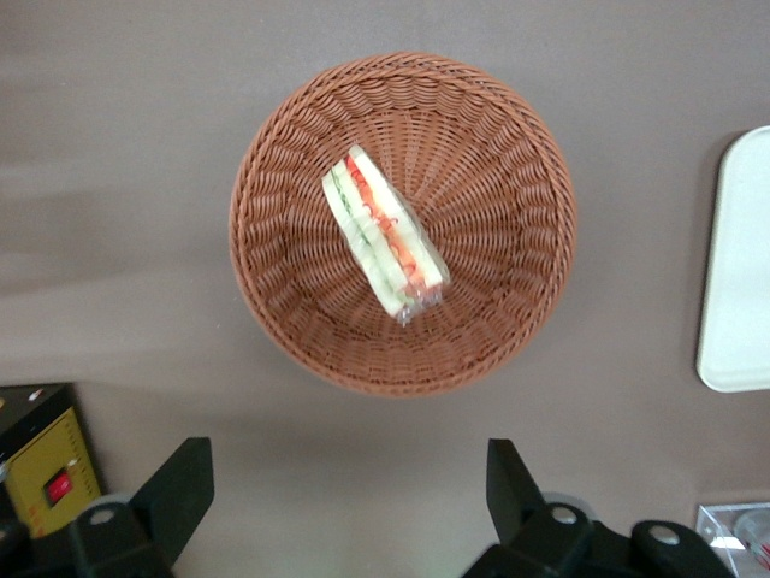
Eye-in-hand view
left or right from the fingertips to the sandwich - Right
left or right from the fingertips to the basket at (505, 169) - Right
the basket forward distance from tips along the approach axis - 27.5 centimetres
